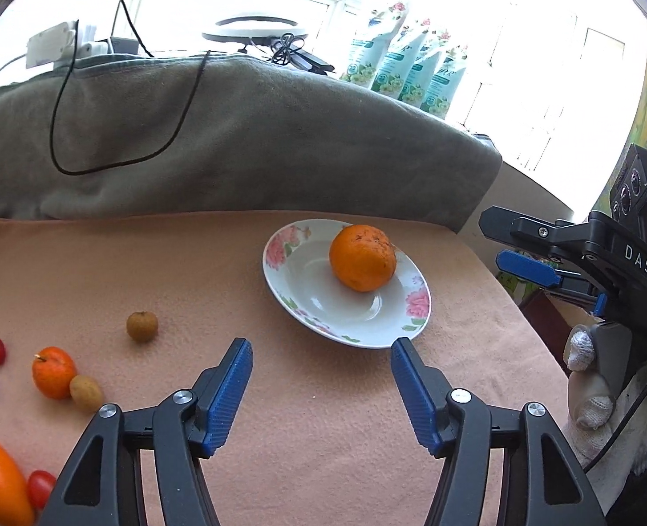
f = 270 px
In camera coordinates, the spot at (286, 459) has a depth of 14.8 centimetres.
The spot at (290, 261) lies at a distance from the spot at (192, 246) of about 11.0 centimetres.
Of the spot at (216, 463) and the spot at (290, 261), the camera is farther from the spot at (290, 261).
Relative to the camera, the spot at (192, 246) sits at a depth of 27.1 centimetres.
